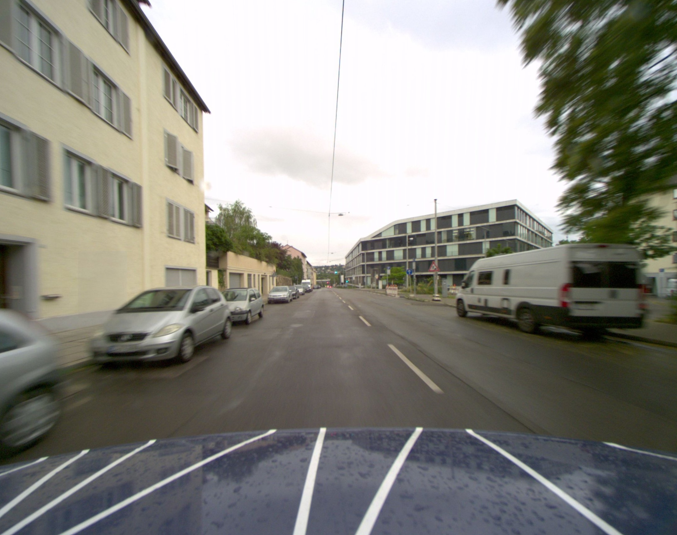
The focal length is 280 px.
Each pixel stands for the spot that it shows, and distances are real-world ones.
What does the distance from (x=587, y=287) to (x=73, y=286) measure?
1429 centimetres

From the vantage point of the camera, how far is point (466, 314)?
11.7m

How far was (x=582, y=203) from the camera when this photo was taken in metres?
8.35

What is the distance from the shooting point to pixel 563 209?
866 centimetres

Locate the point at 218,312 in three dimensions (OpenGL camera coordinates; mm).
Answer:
(-3233, -1220, -7364)

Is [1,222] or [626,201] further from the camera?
[626,201]

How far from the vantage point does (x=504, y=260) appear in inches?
385

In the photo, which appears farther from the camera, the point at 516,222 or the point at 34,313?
the point at 516,222

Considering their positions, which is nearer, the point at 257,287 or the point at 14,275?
the point at 14,275

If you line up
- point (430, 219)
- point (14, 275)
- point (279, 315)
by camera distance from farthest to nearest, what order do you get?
1. point (430, 219)
2. point (279, 315)
3. point (14, 275)

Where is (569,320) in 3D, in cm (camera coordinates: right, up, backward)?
(560, -132, -719)

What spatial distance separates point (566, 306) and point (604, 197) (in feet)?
10.8

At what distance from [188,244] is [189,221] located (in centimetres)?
139

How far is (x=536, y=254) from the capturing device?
27.4 ft

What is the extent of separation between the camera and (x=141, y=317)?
545 centimetres

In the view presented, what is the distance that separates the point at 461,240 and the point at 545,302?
6770 cm

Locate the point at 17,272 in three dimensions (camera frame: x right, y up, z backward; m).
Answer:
(-8.33, -0.12, -6.94)

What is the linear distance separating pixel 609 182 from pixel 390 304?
985 cm

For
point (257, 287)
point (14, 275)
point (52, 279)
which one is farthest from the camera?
point (257, 287)

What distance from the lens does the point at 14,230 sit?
678 cm

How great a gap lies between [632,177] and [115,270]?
651 inches

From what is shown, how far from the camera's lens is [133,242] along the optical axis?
11218 mm

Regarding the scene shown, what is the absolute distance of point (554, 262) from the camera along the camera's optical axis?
304 inches
